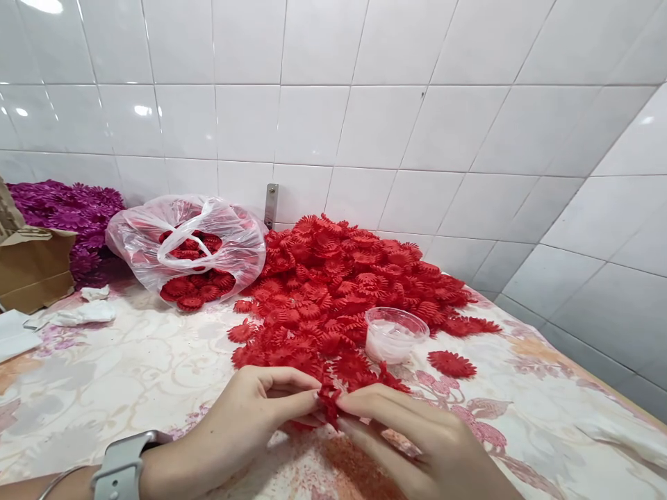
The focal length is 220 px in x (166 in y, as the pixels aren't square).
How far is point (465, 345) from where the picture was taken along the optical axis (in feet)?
1.250

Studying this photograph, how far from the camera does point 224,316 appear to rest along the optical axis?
32.0cm

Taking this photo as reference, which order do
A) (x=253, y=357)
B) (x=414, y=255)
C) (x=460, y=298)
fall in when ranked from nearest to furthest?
(x=253, y=357) < (x=460, y=298) < (x=414, y=255)

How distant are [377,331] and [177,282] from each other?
1.047 feet

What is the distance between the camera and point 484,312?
0.495 m

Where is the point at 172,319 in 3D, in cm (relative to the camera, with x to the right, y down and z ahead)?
(-24.3, 14.3, 28.7)

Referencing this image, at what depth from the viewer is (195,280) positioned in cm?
35.6

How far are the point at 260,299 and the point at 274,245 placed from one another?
6.02 inches

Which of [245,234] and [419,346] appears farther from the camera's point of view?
[245,234]

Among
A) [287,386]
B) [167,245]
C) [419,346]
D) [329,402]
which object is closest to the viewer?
[329,402]

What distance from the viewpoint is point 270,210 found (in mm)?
586

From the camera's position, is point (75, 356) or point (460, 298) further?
point (460, 298)

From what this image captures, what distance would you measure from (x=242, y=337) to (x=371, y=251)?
309 mm

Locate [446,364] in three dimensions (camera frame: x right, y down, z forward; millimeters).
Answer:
(133, 189, 316)

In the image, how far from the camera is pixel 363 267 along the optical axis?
1.458 ft

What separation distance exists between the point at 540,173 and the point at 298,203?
1.806ft

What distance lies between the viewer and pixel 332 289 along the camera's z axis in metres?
0.398

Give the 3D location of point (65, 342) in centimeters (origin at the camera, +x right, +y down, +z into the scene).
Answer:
(-34.4, 16.1, 20.8)

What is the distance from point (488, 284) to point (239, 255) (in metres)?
0.744

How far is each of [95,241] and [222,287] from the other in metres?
0.276

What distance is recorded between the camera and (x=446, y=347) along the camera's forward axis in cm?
36.5

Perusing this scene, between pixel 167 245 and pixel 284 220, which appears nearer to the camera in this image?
pixel 167 245

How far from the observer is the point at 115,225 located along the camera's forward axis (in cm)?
29.9
